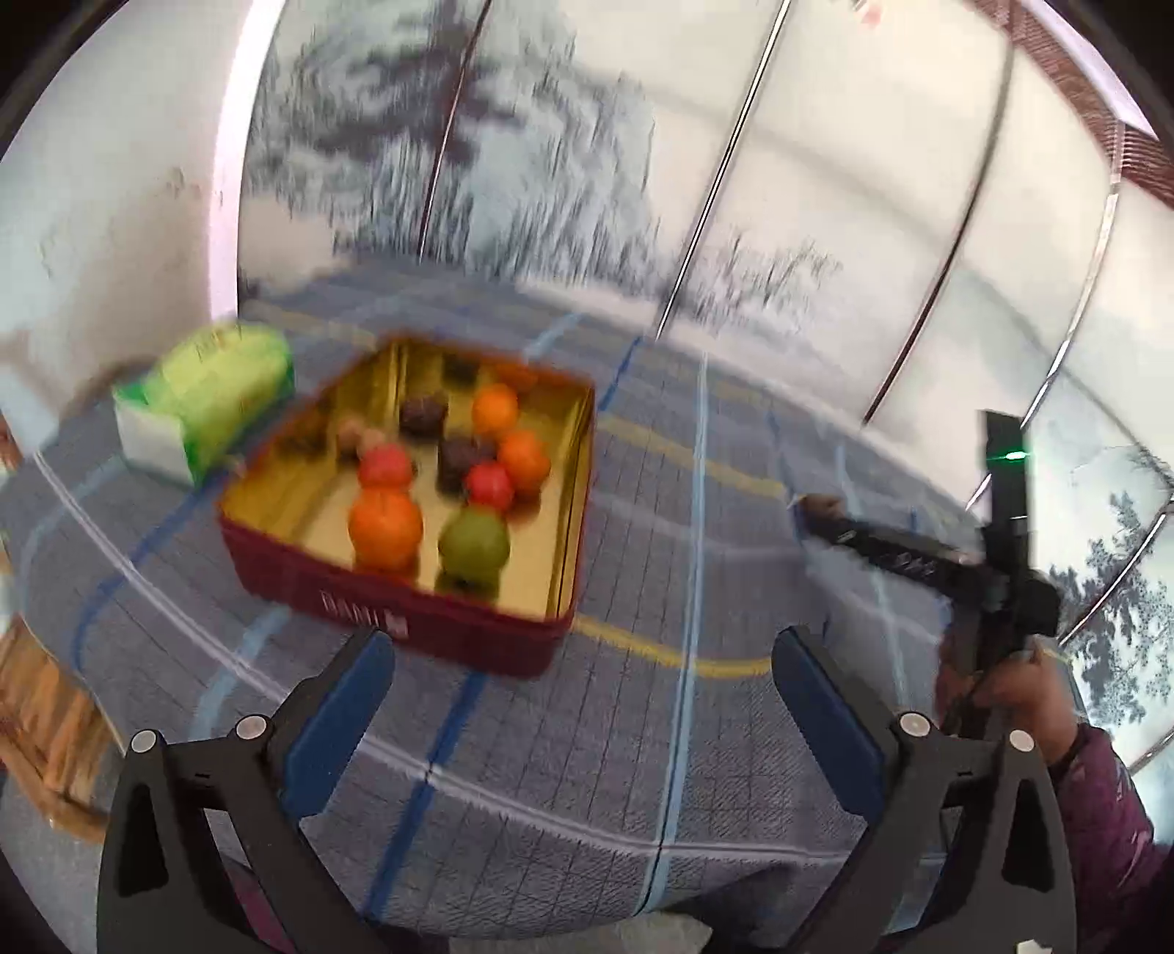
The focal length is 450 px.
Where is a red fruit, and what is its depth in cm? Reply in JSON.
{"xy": [491, 488], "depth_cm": 26.3}
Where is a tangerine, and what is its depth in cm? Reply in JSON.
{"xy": [385, 525], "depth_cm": 20.8}
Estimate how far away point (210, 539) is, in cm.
19.4
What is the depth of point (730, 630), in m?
0.27
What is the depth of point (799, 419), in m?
0.60
